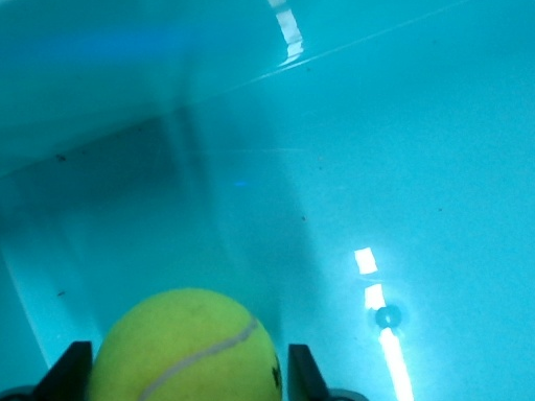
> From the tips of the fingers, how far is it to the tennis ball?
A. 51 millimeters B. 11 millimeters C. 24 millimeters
A
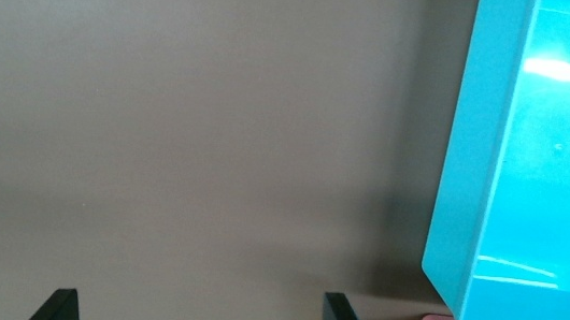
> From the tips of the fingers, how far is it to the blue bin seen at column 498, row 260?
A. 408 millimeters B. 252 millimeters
A
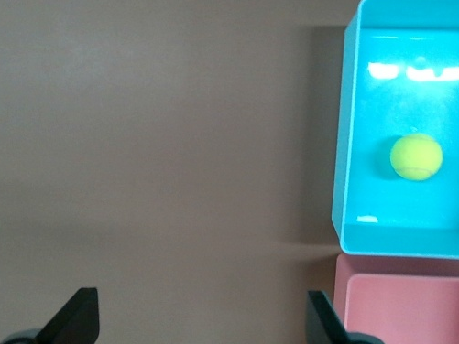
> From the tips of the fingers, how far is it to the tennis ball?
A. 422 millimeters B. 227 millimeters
A
